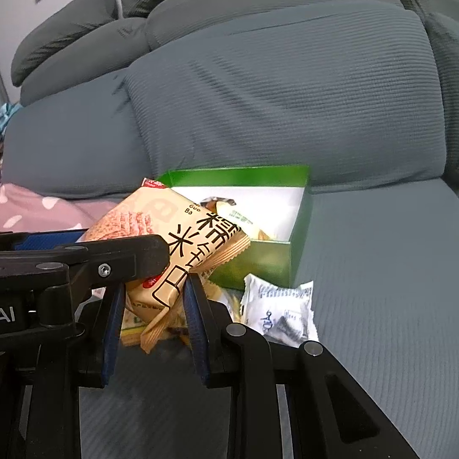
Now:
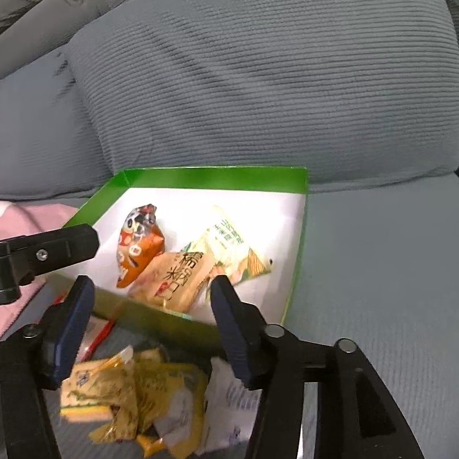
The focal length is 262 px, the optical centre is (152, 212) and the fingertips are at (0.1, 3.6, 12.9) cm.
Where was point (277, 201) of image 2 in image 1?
[284, 193]
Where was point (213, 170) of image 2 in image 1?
[235, 170]
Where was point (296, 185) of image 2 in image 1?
[299, 181]
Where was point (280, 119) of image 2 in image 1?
[290, 133]
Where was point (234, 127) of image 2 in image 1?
[256, 140]
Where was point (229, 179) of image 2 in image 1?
[248, 178]
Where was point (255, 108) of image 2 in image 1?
[272, 126]
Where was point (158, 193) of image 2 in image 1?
[193, 190]
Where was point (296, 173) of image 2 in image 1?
[299, 171]
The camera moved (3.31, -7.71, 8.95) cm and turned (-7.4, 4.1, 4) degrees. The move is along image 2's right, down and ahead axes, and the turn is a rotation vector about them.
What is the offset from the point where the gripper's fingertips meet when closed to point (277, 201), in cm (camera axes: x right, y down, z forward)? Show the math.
Same point in image 1: (284, 193)
Lens distortion: large, but it mostly cancels out here
Without the rotation = (284, 193) rotated by (7.4, -4.1, -4) degrees = (261, 151)
Disparity in y = 151 − 201 = -50 px
Pixels from centre = 151 − 212 = -61 px
Depth = (focal length × move down − pixels from centre × move ahead) ÷ disparity = (262 × (-7.71) − (-61) × 8.95) ÷ (-50) = (-2020.02 − (-545.95)) ÷ (-50) = -1474.07 ÷ (-50) = 29.5 cm
Right of the camera ≈ 15.3 cm
Down from the camera ≈ -1.4 cm
Offset = (right, down, depth) − fingertips = (15.3, -1.4, 29.5) − (0.1, 3.6, 12.9) = (15.2, -5.0, 16.6) cm
Between the fingers? no
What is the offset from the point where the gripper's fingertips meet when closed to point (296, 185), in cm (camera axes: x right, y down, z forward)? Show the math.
Same point in image 1: (299, 181)
Lens distortion: too large to triangulate
Estimated depth ≈ 26.4 cm
Right of the camera ≈ 16.2 cm
Down from the camera ≈ -3.0 cm
Offset = (right, down, depth) − fingertips = (16.2, -3.0, 26.4) − (0.1, 3.6, 12.9) = (16.1, -6.6, 13.5) cm
Between the fingers? no
